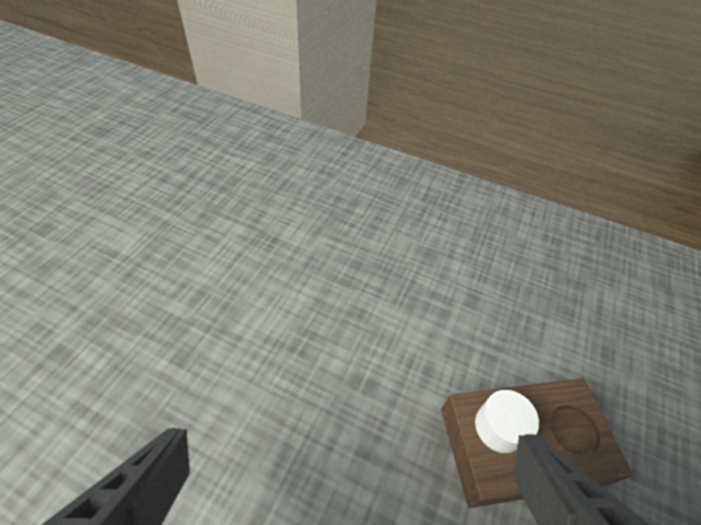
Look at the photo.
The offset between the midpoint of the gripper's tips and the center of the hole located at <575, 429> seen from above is 4.1 inches.
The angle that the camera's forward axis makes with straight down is 38 deg.
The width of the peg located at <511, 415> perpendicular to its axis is 0.9 inches.
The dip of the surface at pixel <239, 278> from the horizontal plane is 0 deg.
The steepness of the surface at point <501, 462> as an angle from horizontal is 0 deg.
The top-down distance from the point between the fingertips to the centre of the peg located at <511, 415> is 2.8 inches.
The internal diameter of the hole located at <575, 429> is 0.9 inches.
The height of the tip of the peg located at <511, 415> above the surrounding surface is 0.6 inches.
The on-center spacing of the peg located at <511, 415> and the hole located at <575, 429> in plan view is 1.3 inches.
